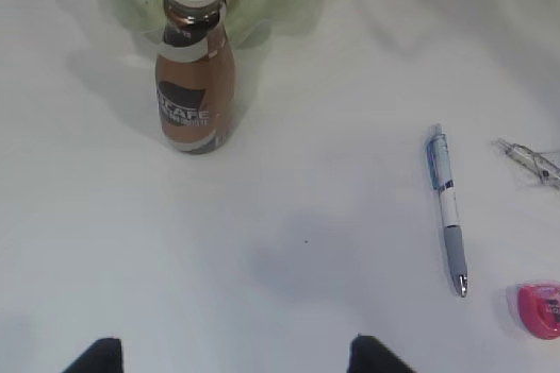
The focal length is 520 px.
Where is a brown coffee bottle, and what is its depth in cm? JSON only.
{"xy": [196, 65], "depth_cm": 33.4}
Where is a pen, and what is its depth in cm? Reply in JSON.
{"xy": [437, 147], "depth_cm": 43.4}
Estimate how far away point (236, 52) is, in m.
0.469
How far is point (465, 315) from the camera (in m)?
0.395
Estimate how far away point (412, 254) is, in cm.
40.9
